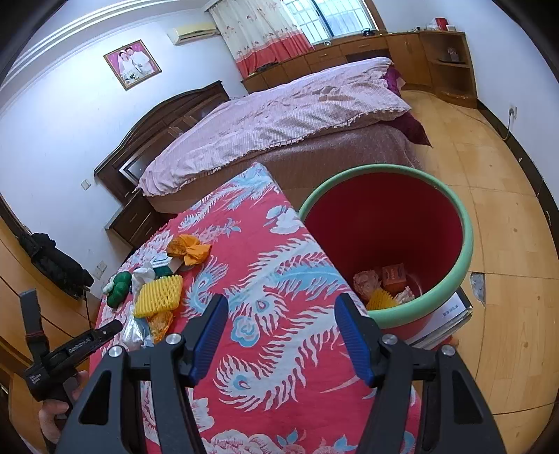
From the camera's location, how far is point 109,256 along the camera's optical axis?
161.0 centimetres

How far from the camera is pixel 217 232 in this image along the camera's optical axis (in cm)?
34.2

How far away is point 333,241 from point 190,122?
2497 mm

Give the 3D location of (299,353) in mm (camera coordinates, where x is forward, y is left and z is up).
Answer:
(160, -16, -91)

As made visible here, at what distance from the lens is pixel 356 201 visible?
342 mm

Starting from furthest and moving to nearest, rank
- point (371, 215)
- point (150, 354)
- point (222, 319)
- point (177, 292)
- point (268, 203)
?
point (371, 215), point (268, 203), point (177, 292), point (222, 319), point (150, 354)

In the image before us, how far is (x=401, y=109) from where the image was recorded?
1.560 feet

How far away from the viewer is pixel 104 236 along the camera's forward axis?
5.106ft

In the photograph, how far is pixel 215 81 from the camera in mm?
2343

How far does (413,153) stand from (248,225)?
60.0cm

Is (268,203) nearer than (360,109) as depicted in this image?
Yes

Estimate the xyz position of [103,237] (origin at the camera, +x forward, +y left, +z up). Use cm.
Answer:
(154.6, 170.2, 4.9)

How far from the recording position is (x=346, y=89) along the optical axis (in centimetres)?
63.7

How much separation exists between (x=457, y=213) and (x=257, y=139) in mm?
801

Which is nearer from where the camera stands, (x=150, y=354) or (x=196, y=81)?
(x=150, y=354)

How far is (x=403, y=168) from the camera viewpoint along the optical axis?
0.269 meters

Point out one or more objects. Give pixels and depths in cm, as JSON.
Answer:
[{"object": "red bin", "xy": [450, 286], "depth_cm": 14.6}, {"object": "bed", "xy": [279, 115], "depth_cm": 81.5}]

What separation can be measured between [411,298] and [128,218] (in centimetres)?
193.7
